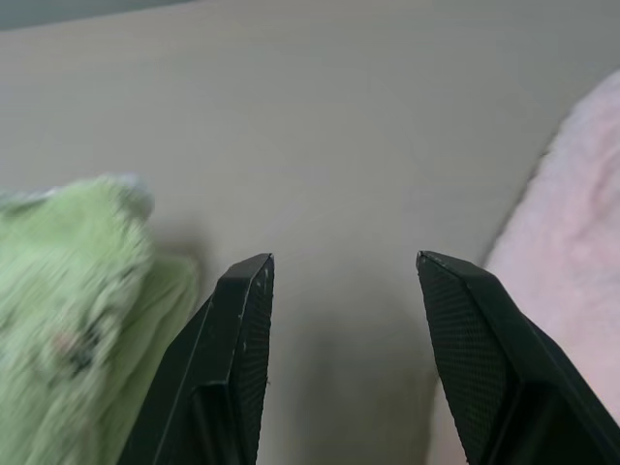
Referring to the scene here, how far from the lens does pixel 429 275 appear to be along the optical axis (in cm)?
10.0

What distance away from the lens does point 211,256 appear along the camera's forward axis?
21.2 centimetres

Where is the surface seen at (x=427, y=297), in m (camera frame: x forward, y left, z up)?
(0.103, -0.032, -0.017)

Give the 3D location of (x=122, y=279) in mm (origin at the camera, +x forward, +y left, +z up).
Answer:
(130, 64, -16)

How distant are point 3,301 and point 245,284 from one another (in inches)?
3.84

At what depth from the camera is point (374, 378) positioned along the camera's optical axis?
15.2cm

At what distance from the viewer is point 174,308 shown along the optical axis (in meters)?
0.17

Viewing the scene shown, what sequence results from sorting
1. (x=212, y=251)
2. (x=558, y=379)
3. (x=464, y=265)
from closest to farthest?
(x=558, y=379)
(x=464, y=265)
(x=212, y=251)

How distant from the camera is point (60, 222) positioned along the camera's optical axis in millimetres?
143

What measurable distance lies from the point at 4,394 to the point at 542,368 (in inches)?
4.89

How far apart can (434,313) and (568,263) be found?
5.74 inches

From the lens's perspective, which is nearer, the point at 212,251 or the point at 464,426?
the point at 464,426

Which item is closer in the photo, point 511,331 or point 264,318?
point 511,331

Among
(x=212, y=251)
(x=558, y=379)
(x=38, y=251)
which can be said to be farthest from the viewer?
(x=212, y=251)

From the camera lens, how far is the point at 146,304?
0.16m

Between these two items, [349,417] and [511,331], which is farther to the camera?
[349,417]

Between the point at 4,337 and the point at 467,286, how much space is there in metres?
0.13

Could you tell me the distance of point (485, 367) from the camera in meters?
0.07

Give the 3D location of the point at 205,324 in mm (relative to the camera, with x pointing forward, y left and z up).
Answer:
(70, 19, -17)

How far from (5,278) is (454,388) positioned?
0.15 m

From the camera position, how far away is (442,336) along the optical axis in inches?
3.56

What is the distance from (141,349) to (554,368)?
141 mm

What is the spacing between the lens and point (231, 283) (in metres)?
0.08
